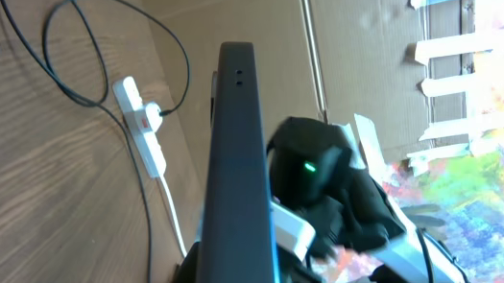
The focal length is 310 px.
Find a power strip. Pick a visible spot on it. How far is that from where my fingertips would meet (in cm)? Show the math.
Where the fingertips would meet: pixel (212, 257), depth ≈ 9.5 cm
Power strip: pixel (141, 114), depth ≈ 58.1 cm
Ahead = object depth - fingertip depth = 58.1 - 9.5 = 48.6 cm
Right of the fingertips ≈ -13.7 cm
Down from the fingertips ≈ -9.5 cm
Straight-line distance = sqrt(ahead^2 + right^2 + down^2) = sqrt(48.6^2 + (-13.7)^2 + (-9.5)^2) = 51.4 cm
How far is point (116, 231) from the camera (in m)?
0.471
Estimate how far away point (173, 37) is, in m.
0.929
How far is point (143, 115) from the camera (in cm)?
58.0
